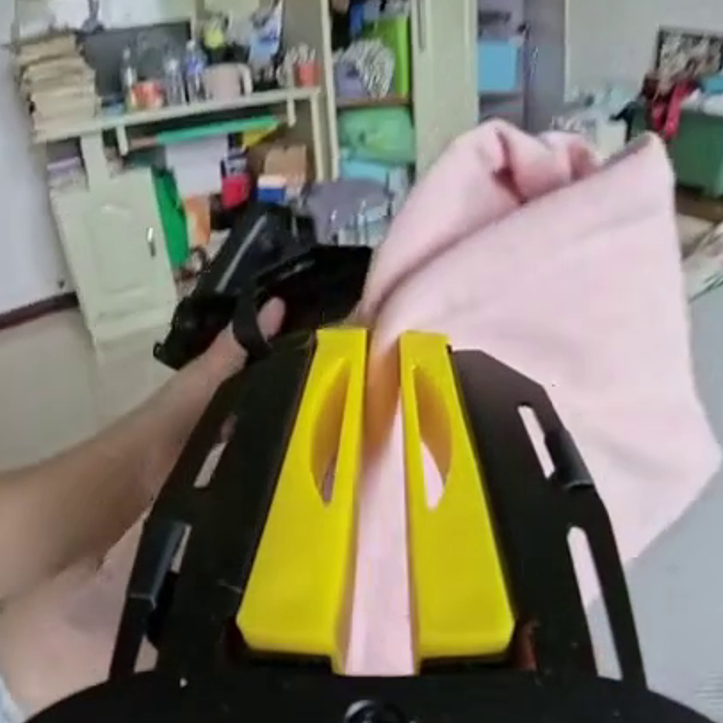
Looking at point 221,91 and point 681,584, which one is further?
point 221,91

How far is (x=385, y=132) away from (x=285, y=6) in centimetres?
76.5

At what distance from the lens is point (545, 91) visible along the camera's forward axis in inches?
88.53

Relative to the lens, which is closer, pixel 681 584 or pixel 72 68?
pixel 681 584

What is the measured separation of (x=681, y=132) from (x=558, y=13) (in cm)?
100.8

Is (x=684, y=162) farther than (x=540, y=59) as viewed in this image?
No

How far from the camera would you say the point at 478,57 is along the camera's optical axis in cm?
220.3

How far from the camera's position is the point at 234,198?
221.7cm

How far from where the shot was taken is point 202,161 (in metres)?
2.055

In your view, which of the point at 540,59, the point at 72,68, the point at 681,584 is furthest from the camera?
the point at 540,59

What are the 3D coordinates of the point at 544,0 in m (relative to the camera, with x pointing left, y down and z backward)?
(-0.924, -1.832, -2.055)

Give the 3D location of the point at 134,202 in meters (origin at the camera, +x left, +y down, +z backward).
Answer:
(0.893, -0.616, -1.791)

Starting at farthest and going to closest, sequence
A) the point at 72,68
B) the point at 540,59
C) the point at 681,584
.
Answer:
the point at 540,59 → the point at 72,68 → the point at 681,584

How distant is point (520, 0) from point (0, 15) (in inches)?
101.78

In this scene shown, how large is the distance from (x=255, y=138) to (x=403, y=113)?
70.1cm

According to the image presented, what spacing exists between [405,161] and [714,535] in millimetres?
2175

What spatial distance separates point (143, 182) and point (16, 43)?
29.31 inches

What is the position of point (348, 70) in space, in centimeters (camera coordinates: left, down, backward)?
(6.5, -126.8, -197.1)

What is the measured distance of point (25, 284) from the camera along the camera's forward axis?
2197 millimetres

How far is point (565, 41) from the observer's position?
2046 millimetres

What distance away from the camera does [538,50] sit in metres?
2.199

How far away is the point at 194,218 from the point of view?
213.9cm

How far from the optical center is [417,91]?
2118mm
